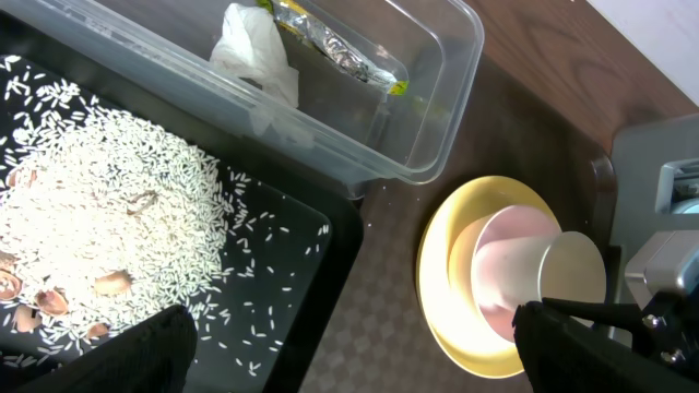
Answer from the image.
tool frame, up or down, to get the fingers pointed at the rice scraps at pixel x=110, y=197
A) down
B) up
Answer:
A)
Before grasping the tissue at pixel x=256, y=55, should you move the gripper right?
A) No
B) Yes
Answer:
A)
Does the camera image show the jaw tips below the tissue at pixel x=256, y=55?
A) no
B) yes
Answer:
B)
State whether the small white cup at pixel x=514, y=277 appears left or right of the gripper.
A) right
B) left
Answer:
A)
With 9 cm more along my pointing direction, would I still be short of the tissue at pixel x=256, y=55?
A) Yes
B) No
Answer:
A)
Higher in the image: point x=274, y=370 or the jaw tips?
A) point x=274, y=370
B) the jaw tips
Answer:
B)
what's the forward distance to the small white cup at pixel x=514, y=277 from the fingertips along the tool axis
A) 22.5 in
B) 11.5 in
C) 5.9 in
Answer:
C)
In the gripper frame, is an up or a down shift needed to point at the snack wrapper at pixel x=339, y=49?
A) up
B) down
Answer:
A)
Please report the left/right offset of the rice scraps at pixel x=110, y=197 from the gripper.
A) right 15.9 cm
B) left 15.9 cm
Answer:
B)
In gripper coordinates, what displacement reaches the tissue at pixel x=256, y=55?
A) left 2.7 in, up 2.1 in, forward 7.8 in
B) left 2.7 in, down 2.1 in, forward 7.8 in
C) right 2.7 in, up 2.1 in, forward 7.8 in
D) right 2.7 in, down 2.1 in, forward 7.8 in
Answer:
A)
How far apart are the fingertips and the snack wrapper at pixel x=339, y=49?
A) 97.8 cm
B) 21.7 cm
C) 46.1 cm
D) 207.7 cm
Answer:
B)
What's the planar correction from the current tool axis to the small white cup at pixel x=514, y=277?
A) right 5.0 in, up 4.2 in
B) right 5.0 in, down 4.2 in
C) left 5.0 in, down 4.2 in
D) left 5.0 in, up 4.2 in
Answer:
B)
